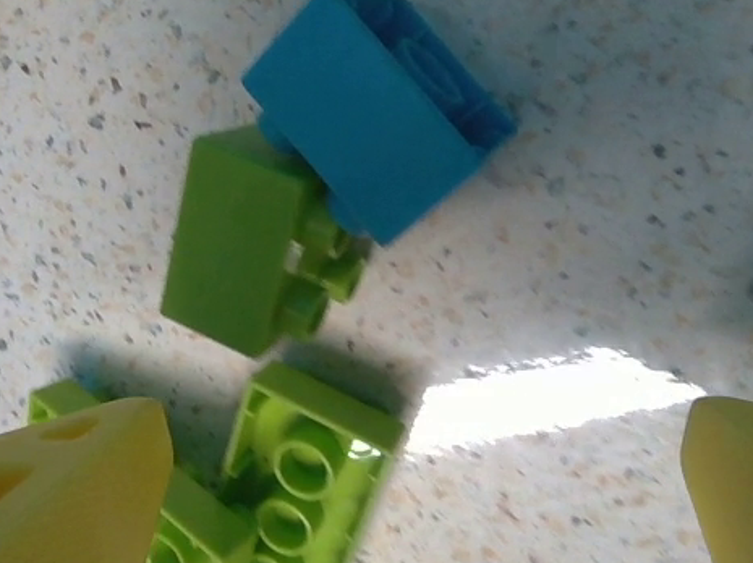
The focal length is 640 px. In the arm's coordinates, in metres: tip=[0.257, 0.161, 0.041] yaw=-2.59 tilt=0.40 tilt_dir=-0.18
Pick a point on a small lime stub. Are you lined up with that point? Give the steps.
Small lime stub: pixel (243, 238)
Going straight down, the gripper lands at: (472, 343)
Error right in the image: about -0.028 m
Error up in the image: about 0.028 m
Image right, in the arm's axes = (cos(yaw), sin(yaw)) = (cos(-2.59), sin(-2.59)) = (-0.852, -0.524)
Image up, in the arm's axes = (-sin(yaw), cos(yaw)) = (0.524, -0.852)
Move = error right * image right + error up * image up = -0.028 * (-0.852, -0.524) + 0.028 * (0.524, -0.852) = (0.039, -0.009) m
Goal = tip + move = (0.257, 0.161) + (0.039, -0.009) = (0.296, 0.152) m
Length of the move = sqrt(0.039^2 + (-0.009)^2) = 0.040 m
Lined up (within 0.02 m)? 0.040 >= 0.02, so no
